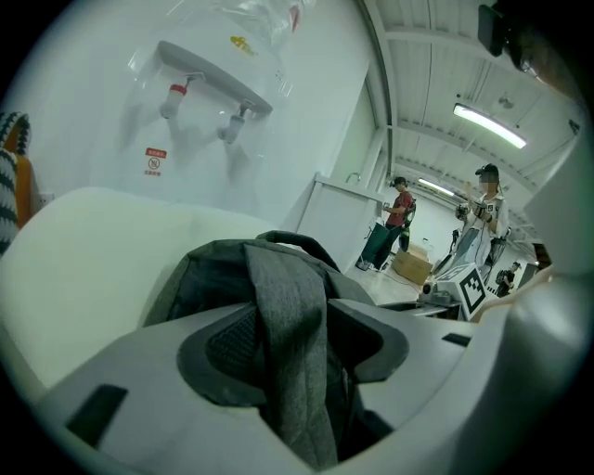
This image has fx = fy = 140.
Input: Can you tell me which is farther away, the spot at pixel (191, 154) or the spot at pixel (402, 199)?
Output: spot at pixel (402, 199)
Input: Let me know the depth of the spot at pixel (376, 163). Report lengths in metres.
Output: 3.17
Input: If I drew a straight line from the spot at pixel (191, 154) to the spot at pixel (411, 212), how long would it be? Report lengths in metres.
Output: 2.61
Input: Which is at less depth: the spot at pixel (320, 191) or the spot at pixel (310, 130)?
Output: spot at pixel (310, 130)
Input: What depth does the camera see the spot at pixel (411, 212) at? Report lengths in metres.
Output: 1.84
Input: depth from camera for the spot at pixel (378, 286)
Report lengths in metres.
Output: 1.60
